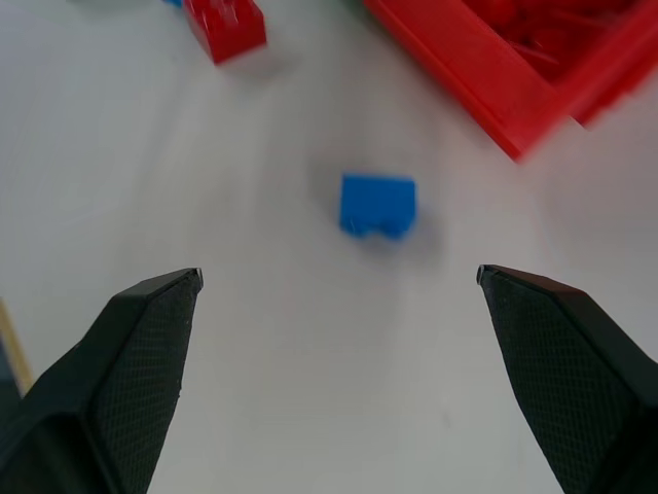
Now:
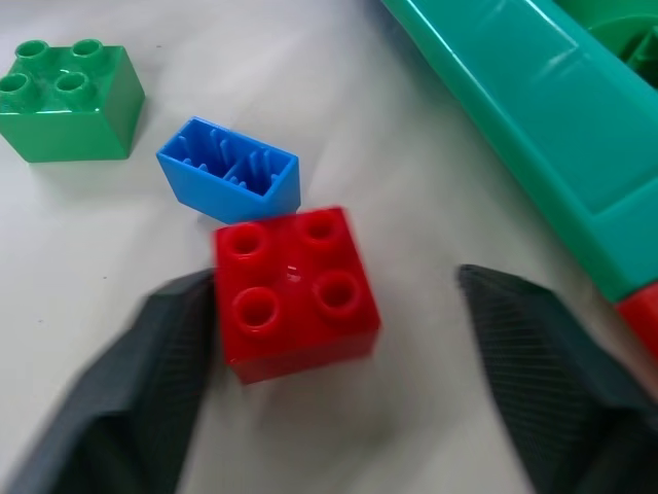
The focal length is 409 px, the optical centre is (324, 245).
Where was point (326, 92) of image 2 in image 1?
out of view
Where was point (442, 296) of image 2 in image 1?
[300, 31]
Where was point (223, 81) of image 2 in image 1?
out of view
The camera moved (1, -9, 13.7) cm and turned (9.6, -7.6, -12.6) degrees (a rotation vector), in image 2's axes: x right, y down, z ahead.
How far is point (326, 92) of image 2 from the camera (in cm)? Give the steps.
In image 1: out of view, so can't triangulate
Depth by eye ≈ 14.3 cm
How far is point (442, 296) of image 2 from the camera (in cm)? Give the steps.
In image 1: (300, 31)
Lens distortion: small
Without the rotation = (300, 31) rotated by (-9.6, 7.6, 12.6) degrees = (391, 116)
Disparity in y = 116 - 296 = -180 px
Pixels from centre = 116 - 245 = -129 px
Depth = (focal length · move down - pixels from centre · move ahead) / disparity = (409 · (-9) - (-129) · 13.7) / (-180) = (-3681 - (-1767.3)) / (-180) = -1913.7 / (-180) = 10.6 cm
